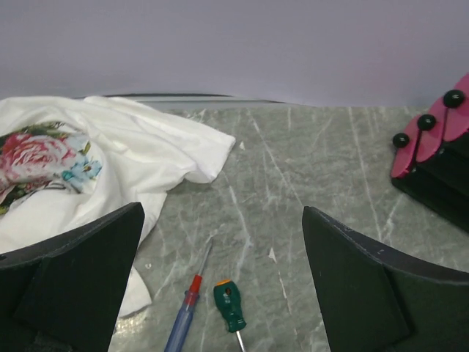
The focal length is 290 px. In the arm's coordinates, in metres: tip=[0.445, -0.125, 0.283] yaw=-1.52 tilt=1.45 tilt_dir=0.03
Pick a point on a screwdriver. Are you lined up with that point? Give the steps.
Screwdriver: pixel (185, 317)
Where the gripper would land if lowered vertically: (183, 297)
Error right in the picture ≈ 0.004 m
Error up in the picture ≈ -0.022 m
Picture right, in the arm's axes = (cos(yaw), sin(yaw)) = (cos(-1.52), sin(-1.52)) = (0.051, -0.999)
Picture up, in the arm's axes = (-sin(yaw), cos(yaw)) = (0.999, 0.051)
Move = error right × picture right + error up × picture up = 0.004 × (0.051, -0.999) + (-0.022) × (0.999, 0.051) = (-0.022, -0.005) m
Target = tip + move = (0.445, -0.125) + (-0.022, -0.005) = (0.423, -0.130) m
Distance to move = √((-0.022)² + (-0.005)²) = 0.023 m
Lined up (within 0.02 m)? 0.023 ≥ 0.02, so no
